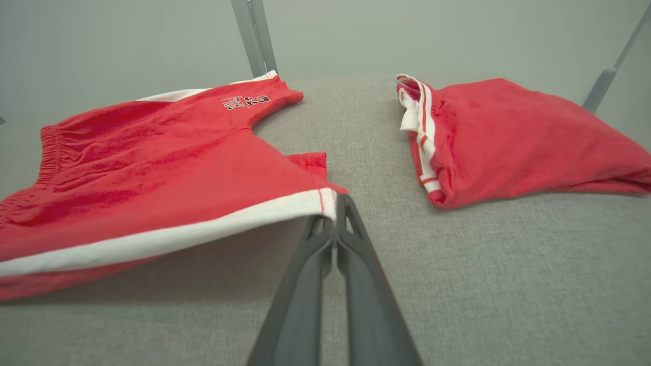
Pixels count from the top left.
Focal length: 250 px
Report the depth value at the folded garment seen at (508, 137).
20.2 centimetres
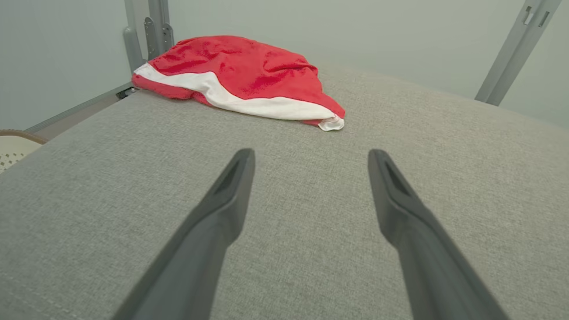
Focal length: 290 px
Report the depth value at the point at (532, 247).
20.9 centimetres
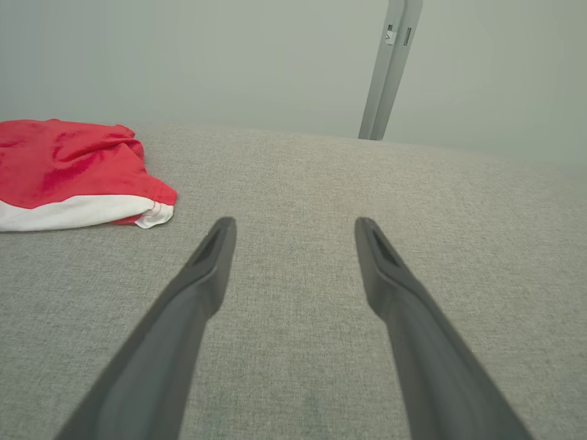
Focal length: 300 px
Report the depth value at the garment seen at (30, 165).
24.3 centimetres
